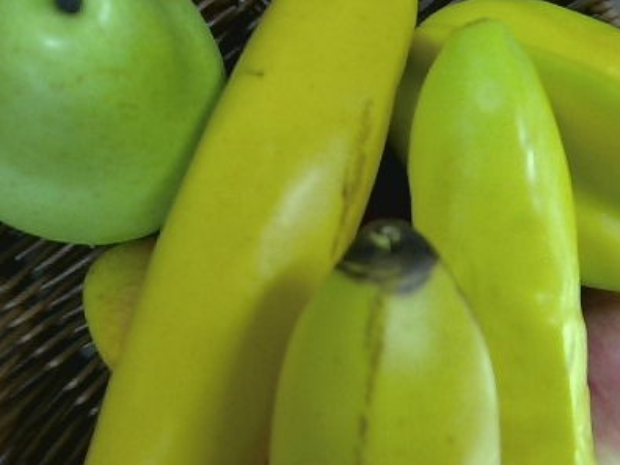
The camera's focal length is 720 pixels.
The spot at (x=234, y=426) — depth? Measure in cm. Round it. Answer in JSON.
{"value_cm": 15}
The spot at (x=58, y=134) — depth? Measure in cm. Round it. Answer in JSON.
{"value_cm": 15}
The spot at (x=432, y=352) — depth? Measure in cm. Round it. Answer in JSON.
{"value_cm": 11}
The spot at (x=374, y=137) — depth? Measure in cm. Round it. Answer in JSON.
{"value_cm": 16}
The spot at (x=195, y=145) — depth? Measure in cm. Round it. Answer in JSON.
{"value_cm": 17}
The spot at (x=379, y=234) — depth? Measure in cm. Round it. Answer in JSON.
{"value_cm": 13}
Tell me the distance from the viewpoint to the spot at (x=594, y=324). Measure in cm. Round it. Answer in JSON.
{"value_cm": 20}
